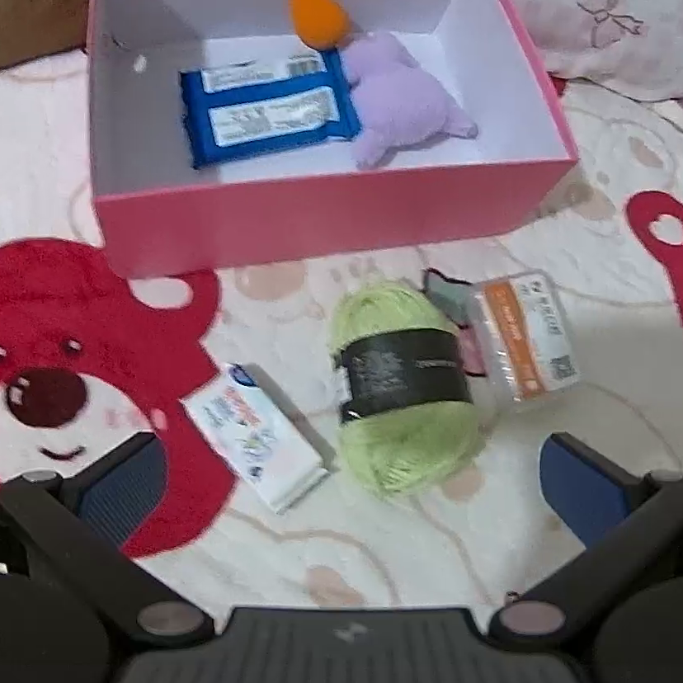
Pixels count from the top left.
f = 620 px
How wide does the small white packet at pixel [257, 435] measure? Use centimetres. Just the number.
4.3
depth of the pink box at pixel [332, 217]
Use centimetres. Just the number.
35.6
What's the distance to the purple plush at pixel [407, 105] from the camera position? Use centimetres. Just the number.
42.8
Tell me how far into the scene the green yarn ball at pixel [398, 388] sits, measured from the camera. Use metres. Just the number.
0.319
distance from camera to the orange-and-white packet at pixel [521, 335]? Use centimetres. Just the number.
38.5
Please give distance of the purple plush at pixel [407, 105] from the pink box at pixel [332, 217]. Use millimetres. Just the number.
127
